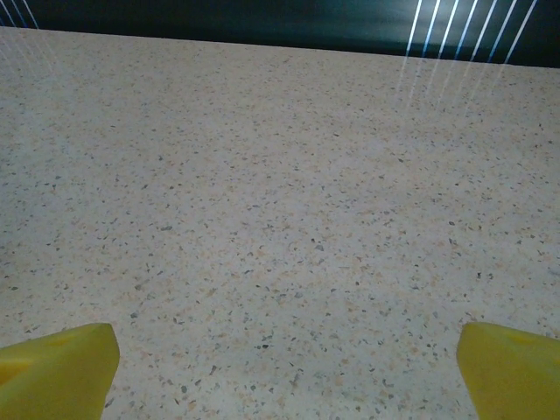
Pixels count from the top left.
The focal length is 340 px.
- Is it the case that the spot at 114,315 lies farther from the camera than the spot at 125,157?
= no
- Is it the case that the spot at 153,136 lies farther from the camera than the spot at 211,313?
= yes
- Is it the case that the spot at 198,87 lies farther from the camera than the spot at 125,272?
= yes
- Please tell me the depth of the spot at 492,379 as seen from the camera. [centimeters] Just the number.
= 8.0
- Determine the distance from the spot at 211,313 to the spot at 492,379. [centimeters] Just the number.
= 14.1
